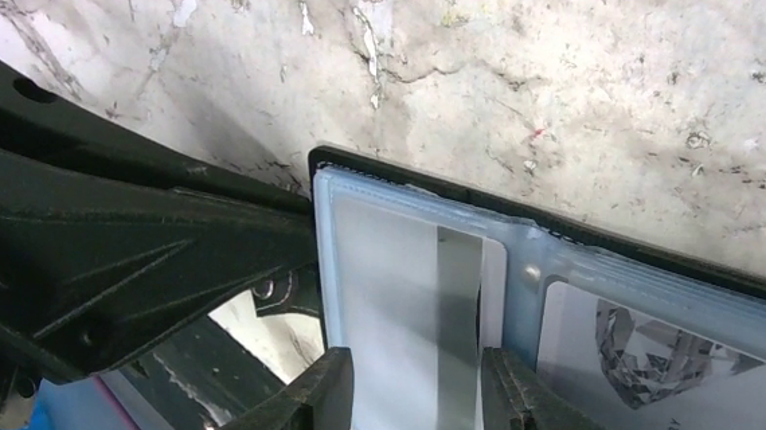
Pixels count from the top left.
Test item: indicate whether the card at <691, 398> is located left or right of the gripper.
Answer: Right.
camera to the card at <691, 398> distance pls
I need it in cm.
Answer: 11.2 cm.
